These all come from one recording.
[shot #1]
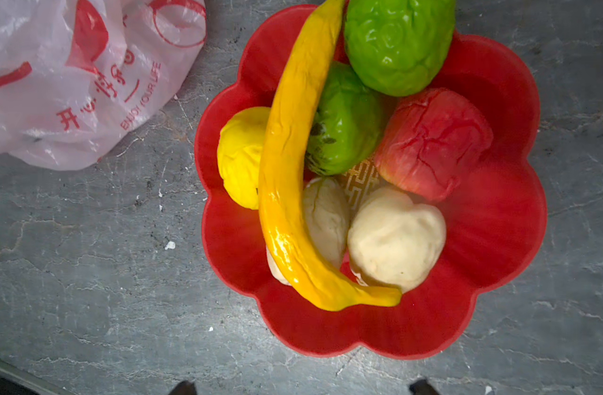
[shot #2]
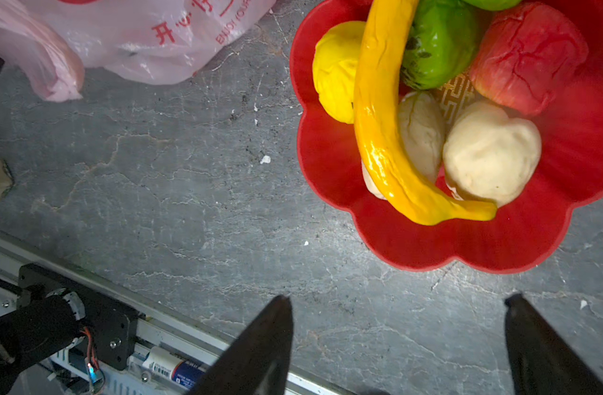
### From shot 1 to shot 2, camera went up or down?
down

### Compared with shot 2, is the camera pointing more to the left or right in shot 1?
right

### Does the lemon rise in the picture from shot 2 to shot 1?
no

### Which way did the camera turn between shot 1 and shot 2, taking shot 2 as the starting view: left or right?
right

